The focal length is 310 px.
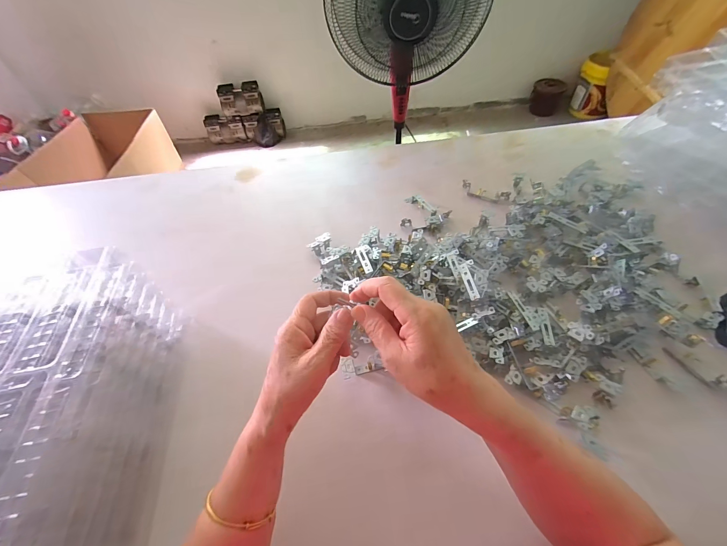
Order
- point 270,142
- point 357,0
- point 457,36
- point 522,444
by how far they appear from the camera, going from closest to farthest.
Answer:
point 522,444 < point 357,0 < point 457,36 < point 270,142

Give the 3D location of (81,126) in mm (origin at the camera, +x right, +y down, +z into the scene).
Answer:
(-1750, -908, 1944)

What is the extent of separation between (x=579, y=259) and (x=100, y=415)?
744mm

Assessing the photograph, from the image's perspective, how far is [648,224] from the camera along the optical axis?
0.604m

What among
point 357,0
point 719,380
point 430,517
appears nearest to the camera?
point 430,517

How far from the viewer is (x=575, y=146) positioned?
805 mm

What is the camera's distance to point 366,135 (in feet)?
8.306

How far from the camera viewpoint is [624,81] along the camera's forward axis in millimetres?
1955

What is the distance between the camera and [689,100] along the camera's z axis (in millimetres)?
596

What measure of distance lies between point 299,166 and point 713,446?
887 millimetres

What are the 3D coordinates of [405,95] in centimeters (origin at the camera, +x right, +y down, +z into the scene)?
(15.1, -63.6, 112.3)

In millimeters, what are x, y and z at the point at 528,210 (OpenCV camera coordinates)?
(334, -127, 634)

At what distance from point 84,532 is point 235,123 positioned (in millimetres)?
2611

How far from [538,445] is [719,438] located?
13.37 inches

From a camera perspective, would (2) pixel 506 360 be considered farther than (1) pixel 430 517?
Yes

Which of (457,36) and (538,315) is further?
(457,36)

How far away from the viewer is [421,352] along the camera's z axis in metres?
0.265

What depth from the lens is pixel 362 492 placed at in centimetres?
40.0

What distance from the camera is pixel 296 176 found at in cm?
77.9

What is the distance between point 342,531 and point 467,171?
725 mm

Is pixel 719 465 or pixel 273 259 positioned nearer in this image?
pixel 719 465

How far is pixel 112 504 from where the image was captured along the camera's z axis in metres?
0.345

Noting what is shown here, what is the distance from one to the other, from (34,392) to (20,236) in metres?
0.738
